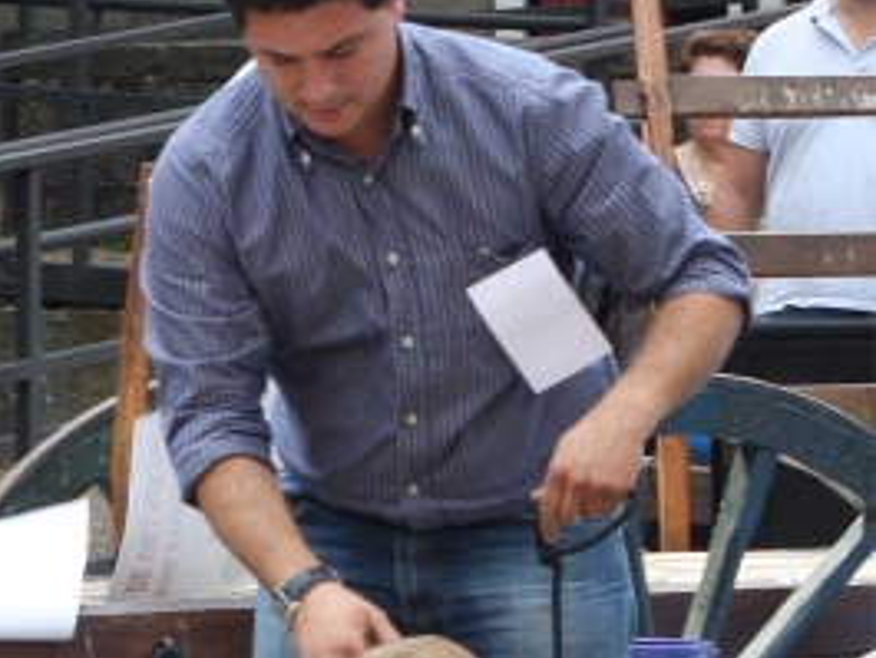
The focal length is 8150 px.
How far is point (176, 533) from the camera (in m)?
14.281
